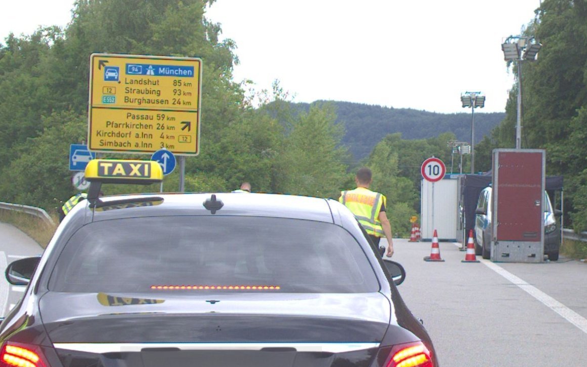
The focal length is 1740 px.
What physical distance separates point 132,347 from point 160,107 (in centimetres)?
4613

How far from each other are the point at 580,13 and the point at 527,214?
22234 mm

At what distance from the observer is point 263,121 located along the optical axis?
63.5m

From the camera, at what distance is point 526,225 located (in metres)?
41.2

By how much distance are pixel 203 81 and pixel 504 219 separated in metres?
12.2

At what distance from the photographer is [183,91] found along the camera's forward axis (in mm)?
52044

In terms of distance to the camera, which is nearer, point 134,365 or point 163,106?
point 134,365

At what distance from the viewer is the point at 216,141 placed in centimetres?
5174

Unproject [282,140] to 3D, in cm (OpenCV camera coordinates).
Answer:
(-40, -157, 6352)

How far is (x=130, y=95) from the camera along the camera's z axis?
51.9 meters

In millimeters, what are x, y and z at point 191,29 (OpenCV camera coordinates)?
(-4702, -7032, 80060)

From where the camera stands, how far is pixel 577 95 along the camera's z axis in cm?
6084

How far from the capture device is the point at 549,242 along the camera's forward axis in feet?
135

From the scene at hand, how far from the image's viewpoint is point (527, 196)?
135 ft

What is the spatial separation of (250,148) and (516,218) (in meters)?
21.1

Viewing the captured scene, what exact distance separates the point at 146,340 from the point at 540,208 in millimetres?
35700

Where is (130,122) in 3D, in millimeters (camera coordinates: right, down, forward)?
(-4843, -1808, 51855)

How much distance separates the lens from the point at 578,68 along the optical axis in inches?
2355

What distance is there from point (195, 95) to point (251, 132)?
32.8 ft
